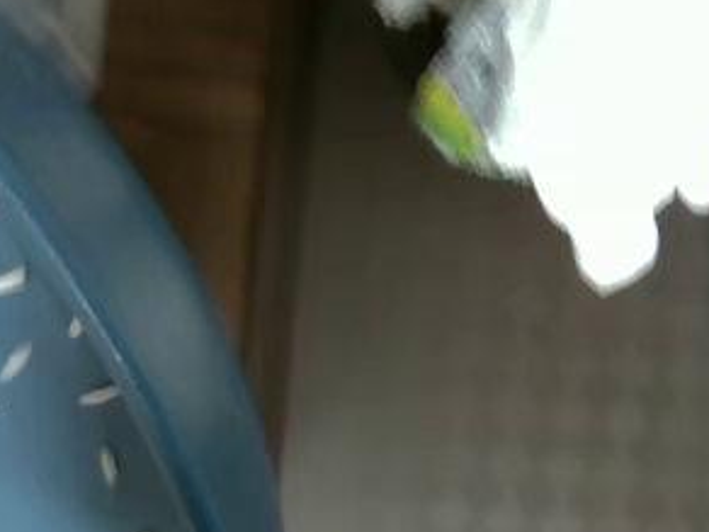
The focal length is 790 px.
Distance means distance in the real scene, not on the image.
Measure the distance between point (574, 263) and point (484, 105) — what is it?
67 millimetres

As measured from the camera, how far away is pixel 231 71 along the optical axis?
0.867 ft

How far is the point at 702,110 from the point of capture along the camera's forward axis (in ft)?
0.778

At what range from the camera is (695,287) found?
26.5cm

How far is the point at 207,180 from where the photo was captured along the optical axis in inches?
10.23

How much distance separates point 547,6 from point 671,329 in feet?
0.361

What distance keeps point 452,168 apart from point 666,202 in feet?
0.228

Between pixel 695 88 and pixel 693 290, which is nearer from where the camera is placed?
pixel 695 88

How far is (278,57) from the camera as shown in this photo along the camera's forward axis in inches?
10.43

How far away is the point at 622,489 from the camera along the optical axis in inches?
10.12

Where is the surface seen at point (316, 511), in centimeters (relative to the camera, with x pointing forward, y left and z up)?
(24.9, 1.2, -7.9)

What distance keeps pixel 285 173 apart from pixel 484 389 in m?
0.095

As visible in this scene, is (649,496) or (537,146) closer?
(537,146)

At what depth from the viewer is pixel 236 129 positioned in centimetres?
26.2

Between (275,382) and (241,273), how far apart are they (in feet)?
0.123

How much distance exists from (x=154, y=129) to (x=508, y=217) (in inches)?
4.72

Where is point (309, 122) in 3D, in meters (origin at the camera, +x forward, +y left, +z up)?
(0.263, 0.016, 0.047)

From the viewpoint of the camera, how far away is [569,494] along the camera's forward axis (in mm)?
256

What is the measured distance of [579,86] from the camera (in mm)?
227

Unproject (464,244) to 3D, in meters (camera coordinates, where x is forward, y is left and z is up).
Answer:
(0.261, -0.035, 0.007)

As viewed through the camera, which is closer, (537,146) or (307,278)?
(537,146)
